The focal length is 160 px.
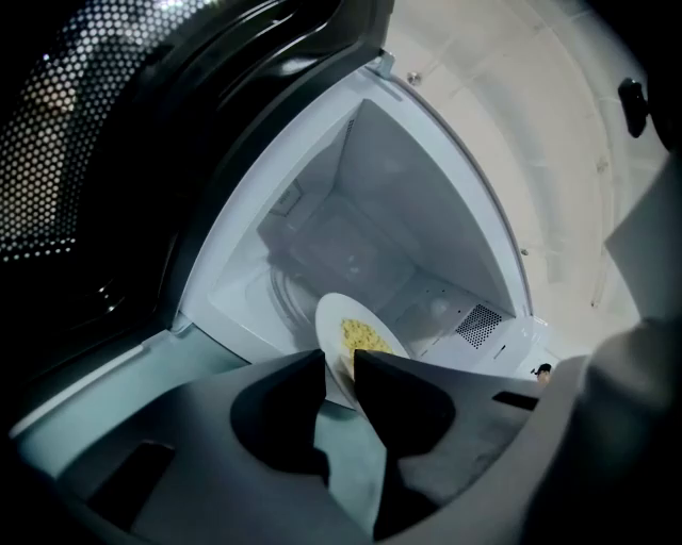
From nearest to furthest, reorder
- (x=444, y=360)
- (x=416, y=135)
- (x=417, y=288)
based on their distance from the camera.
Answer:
(x=416, y=135) < (x=444, y=360) < (x=417, y=288)

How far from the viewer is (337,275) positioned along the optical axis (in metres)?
0.39

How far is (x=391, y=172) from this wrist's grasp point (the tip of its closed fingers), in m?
0.16

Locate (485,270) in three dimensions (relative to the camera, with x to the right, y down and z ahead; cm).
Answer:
(15.9, -0.2, 14.1)

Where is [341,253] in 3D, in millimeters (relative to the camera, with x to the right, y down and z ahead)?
(3, -44, 377)

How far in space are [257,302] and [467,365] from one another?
0.26 m

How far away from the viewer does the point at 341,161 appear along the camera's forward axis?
0.17 meters

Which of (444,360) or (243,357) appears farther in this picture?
(444,360)

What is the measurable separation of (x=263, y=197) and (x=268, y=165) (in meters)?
0.02

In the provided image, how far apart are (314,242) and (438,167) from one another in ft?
0.99

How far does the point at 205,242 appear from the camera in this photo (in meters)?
0.08

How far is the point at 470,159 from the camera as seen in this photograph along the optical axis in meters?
0.08

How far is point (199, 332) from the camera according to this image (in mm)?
114

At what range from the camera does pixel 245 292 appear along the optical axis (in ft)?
0.45

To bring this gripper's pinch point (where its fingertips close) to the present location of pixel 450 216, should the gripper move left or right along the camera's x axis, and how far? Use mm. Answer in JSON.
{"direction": "right", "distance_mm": 93}

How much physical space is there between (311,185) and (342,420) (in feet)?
1.06

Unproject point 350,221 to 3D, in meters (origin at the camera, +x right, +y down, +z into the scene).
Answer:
(0.022, -0.115, 0.355)

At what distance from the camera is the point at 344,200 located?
33.0 centimetres

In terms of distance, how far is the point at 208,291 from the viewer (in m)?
0.10

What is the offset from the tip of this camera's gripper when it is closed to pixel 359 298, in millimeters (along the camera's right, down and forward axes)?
(41, 14, 297)

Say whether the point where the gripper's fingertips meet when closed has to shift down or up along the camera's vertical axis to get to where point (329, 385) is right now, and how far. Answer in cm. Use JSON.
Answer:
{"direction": "down", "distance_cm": 5.3}

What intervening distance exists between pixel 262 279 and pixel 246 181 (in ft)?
0.40

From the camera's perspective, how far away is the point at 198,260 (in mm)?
81

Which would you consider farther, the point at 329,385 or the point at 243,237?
the point at 329,385

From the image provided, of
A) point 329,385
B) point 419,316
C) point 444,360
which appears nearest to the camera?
point 329,385

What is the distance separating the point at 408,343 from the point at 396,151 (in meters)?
0.29

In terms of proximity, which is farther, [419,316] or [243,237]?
[419,316]
